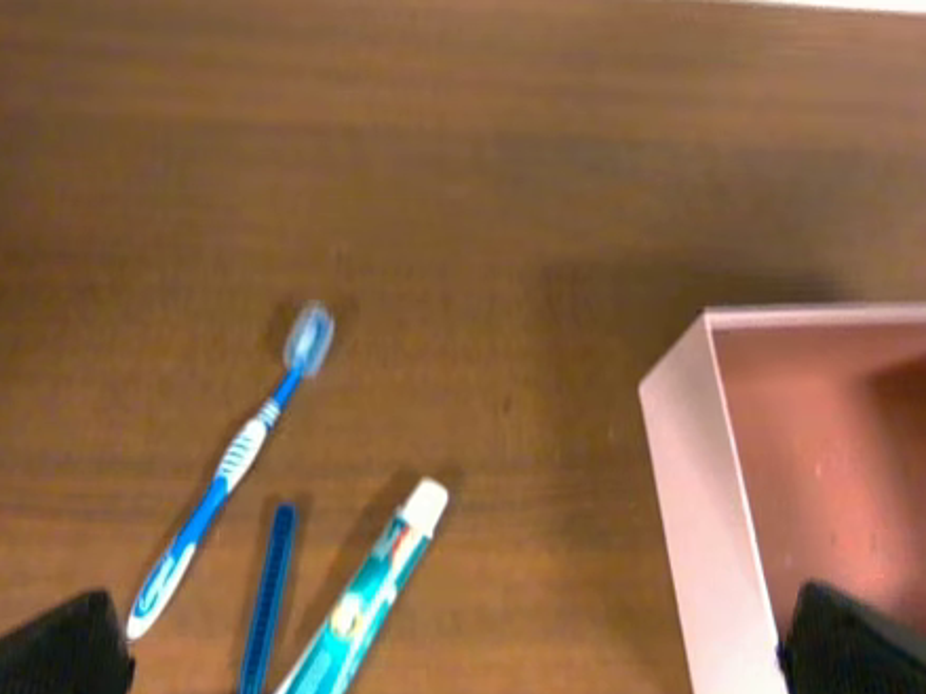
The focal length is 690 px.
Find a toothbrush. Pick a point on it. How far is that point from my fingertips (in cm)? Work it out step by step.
Where the fingertips would meet: at (454, 623), depth ~ 9.5 cm
Toothbrush: at (313, 334), depth ~ 37.2 cm
Forward = object depth - fingertip depth = 37.2 - 9.5 = 27.7 cm
Right of the fingertips ~ -7.9 cm
Down from the fingertips ~ -5.9 cm
Straight-line distance = sqrt(forward**2 + right**2 + down**2) = sqrt(27.7**2 + (-7.9)**2 + (-5.9)**2) = 29.4 cm
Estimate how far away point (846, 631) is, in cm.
8.1
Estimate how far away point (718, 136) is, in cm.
48.3
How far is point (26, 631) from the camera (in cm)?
7.9
